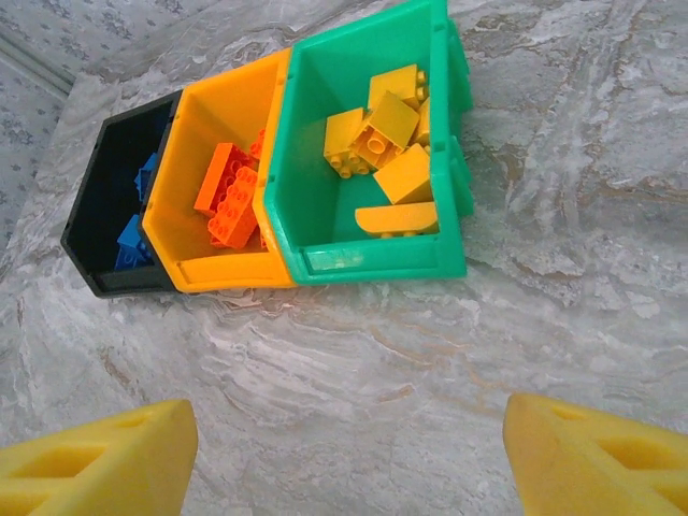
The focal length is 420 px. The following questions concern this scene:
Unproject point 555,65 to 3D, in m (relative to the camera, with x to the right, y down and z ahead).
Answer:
(0.150, -0.139, 0.298)

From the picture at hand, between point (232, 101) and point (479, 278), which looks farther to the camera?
point (232, 101)

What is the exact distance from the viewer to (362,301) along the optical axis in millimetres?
305

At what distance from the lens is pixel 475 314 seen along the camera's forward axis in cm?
26.4

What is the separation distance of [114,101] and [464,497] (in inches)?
26.90

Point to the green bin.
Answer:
(371, 258)

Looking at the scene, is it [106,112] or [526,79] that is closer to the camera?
[526,79]

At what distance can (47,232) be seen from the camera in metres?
0.58

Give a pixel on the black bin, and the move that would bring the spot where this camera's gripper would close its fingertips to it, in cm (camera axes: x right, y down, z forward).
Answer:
[91,231], offset (-24.9, -6.2, 31.3)

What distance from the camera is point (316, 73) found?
12.91 inches

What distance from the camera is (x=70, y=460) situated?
71 millimetres

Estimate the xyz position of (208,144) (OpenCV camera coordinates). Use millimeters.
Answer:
(-126, -105, 385)

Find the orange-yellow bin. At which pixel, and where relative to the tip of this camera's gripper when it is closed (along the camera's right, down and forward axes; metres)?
[231, 274], offset (-0.088, -0.023, 0.229)

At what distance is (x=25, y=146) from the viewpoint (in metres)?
0.71

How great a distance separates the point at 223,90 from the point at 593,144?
29.1cm

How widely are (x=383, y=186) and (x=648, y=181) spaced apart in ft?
0.52

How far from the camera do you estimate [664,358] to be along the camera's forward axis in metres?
0.21

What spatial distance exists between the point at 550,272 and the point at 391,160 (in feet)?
0.42

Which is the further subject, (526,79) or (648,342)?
(526,79)

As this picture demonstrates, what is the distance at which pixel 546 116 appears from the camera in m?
0.29
